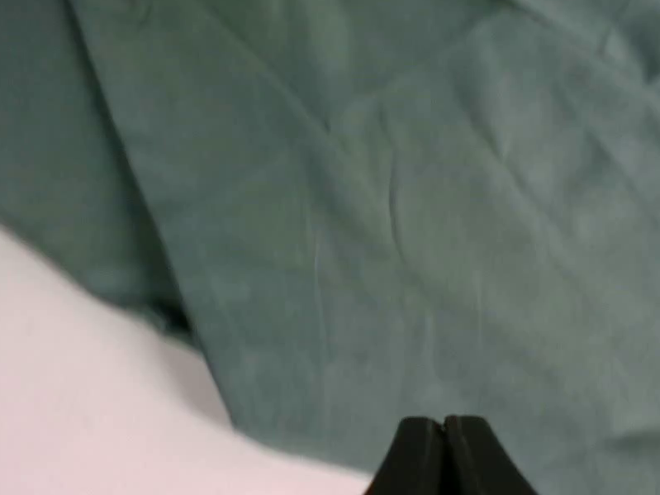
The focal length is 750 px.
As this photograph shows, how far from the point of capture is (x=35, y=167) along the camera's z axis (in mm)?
273

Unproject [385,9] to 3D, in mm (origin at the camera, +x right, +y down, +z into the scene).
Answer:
(23, -96, 306)

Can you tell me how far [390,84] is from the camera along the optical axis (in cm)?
30.0

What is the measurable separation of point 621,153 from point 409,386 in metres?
0.137

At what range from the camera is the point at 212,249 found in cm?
27.0

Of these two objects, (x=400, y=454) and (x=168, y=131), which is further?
(x=168, y=131)

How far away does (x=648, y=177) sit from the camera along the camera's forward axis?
0.309 metres

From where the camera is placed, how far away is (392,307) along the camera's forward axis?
0.276 meters

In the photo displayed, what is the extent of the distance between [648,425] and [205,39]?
22.6 cm

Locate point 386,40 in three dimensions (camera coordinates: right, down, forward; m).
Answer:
(0.023, -0.083, 0.303)

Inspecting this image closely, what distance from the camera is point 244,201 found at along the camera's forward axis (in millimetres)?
278

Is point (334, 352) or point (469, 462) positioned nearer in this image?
point (469, 462)

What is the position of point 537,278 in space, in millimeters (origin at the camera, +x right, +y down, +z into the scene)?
(81, 12, 288)

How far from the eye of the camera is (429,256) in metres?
0.284

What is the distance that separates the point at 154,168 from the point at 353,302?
0.085 meters

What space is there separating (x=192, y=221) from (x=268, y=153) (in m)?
0.039

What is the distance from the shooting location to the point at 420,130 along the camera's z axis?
0.296 m

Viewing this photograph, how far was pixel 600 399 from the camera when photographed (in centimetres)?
28.1

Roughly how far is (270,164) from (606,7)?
16.7 centimetres

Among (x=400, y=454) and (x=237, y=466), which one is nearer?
(x=400, y=454)

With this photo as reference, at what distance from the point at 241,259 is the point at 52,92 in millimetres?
88
